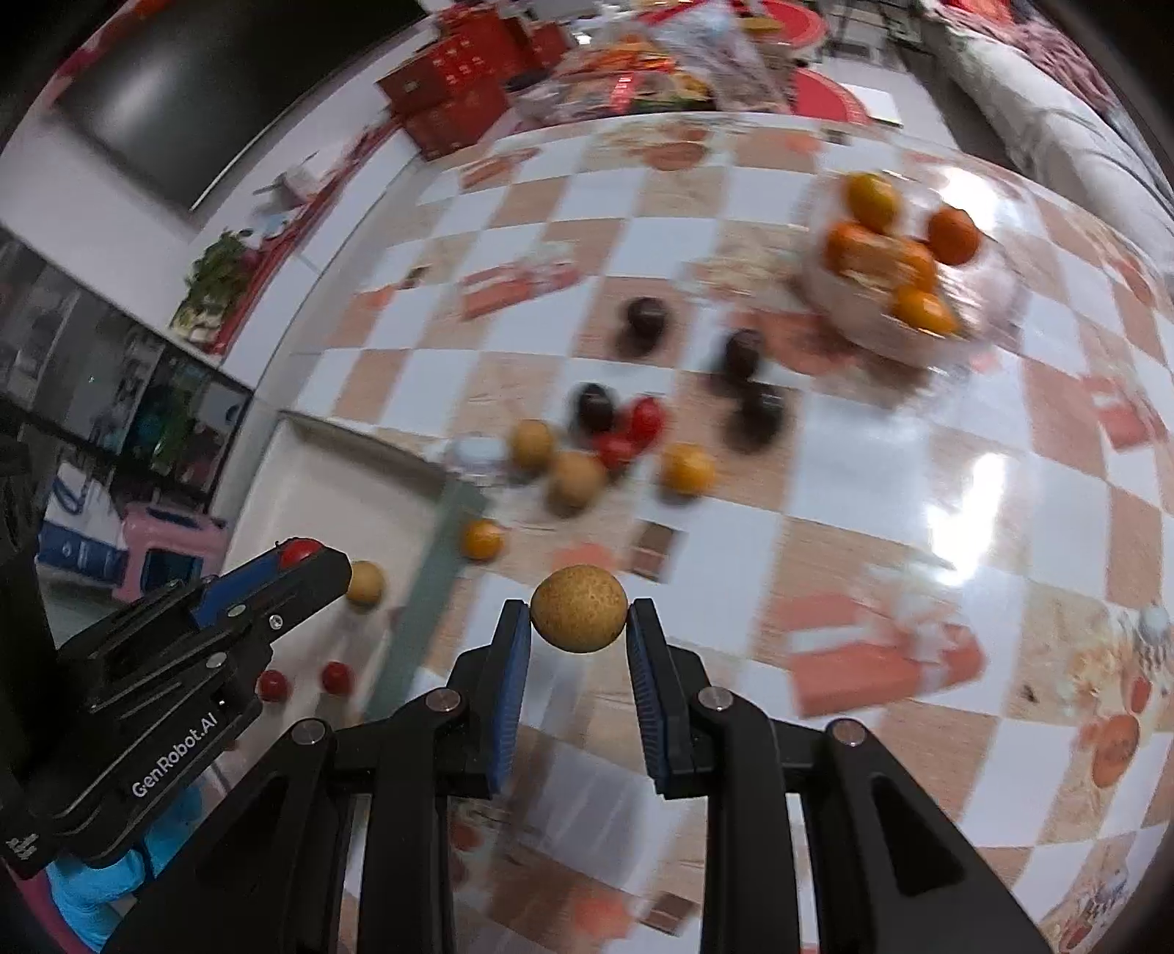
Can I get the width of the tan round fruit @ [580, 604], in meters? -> 0.026 meters
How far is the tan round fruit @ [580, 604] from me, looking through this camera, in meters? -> 0.114 meters
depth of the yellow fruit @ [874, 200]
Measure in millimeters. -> 155 millimeters
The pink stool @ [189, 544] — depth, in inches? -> 40.4 inches
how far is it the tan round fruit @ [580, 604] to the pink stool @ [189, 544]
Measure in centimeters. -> 152.4 centimeters
